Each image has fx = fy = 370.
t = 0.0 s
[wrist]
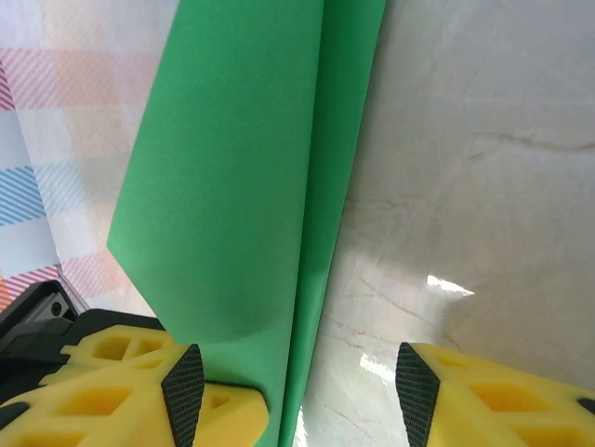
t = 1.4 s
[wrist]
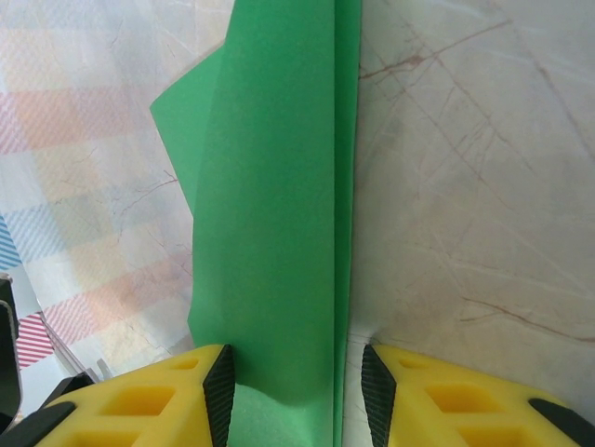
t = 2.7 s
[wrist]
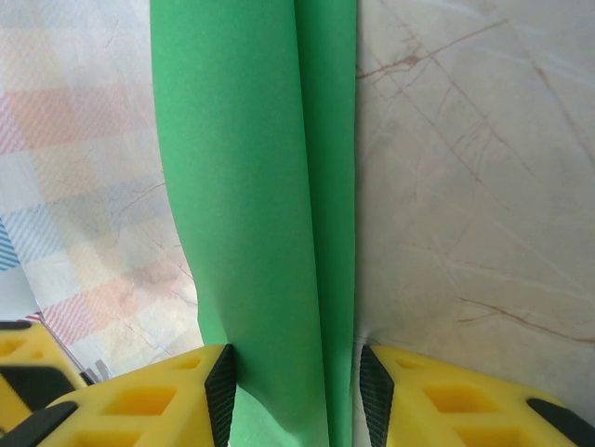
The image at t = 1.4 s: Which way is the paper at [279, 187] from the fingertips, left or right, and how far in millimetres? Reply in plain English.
Close to 4 mm left.
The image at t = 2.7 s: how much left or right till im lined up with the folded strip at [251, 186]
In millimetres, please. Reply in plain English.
Best guess: 9 mm left.
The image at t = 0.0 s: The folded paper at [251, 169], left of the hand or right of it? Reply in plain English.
Left, judging by the image.
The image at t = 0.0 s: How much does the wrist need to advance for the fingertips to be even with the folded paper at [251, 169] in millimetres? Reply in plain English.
Around 11 mm forward.
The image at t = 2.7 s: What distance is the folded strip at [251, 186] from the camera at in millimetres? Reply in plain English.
I'd say 65 mm.
